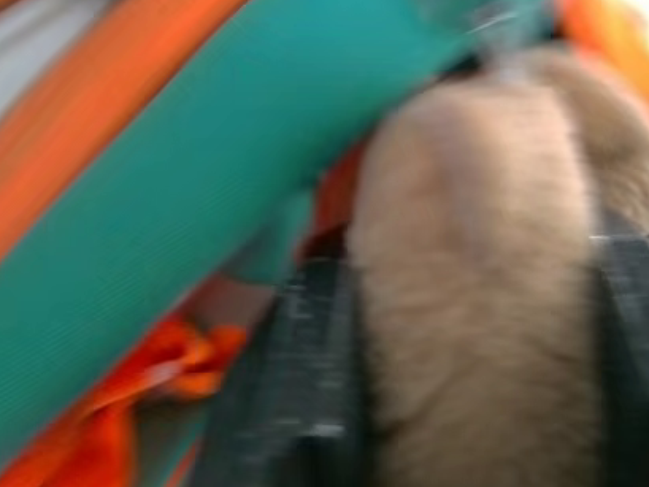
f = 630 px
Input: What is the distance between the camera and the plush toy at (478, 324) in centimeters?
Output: 6.7 centimeters
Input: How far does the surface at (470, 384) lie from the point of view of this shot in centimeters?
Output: 6.7 centimeters
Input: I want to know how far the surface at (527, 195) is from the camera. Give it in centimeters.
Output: 6.8 centimeters
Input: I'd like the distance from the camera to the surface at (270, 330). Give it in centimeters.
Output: 6.8 centimeters
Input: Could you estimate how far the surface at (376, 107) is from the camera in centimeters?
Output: 8.2 centimeters
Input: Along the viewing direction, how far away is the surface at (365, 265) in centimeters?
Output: 7.4 centimeters
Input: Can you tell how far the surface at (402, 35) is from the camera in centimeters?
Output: 8.2 centimeters
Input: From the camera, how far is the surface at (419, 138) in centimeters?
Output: 7.4 centimeters
